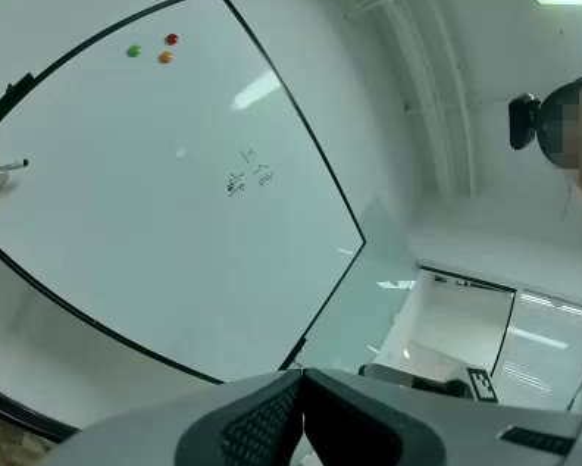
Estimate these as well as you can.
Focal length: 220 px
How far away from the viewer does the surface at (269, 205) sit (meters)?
0.723 meters
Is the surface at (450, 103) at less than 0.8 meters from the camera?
no
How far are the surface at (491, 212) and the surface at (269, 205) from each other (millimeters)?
2457 millimeters
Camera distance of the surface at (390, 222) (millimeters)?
1821 millimeters
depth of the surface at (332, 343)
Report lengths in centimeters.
117.3 centimeters
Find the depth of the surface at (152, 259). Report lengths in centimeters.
50.9 centimeters
